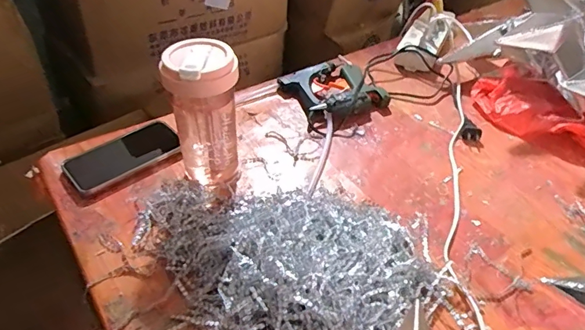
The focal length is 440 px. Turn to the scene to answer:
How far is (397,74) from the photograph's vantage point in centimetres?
79.7

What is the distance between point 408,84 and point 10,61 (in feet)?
3.275

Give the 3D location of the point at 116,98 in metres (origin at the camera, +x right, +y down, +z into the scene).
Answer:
(-0.627, -0.238, 1.561)

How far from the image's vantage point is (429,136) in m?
0.661

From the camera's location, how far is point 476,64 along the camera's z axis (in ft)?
2.649

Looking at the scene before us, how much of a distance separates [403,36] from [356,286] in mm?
611

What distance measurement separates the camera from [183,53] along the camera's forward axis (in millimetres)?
480

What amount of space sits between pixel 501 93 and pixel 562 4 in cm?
16.3

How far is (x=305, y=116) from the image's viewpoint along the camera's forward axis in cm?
69.2

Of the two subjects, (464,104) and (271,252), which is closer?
(271,252)

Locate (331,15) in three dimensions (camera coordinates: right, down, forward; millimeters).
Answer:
(175, -669, 1955)

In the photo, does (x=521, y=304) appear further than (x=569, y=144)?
No

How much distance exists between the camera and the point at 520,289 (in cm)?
45.9

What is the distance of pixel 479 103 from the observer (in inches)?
28.17

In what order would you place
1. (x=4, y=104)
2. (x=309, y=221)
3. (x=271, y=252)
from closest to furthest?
1. (x=271, y=252)
2. (x=309, y=221)
3. (x=4, y=104)

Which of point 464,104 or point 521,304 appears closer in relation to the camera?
point 521,304

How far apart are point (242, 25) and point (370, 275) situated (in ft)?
5.022

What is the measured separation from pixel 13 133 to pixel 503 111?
1.208 m

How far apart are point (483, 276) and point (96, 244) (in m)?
0.432

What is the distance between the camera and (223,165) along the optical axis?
54.8cm

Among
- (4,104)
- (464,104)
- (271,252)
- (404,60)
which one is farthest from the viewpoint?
(4,104)

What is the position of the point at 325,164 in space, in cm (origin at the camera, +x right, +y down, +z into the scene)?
(4.6, 0.0, 61.3)

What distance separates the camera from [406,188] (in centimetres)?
57.5
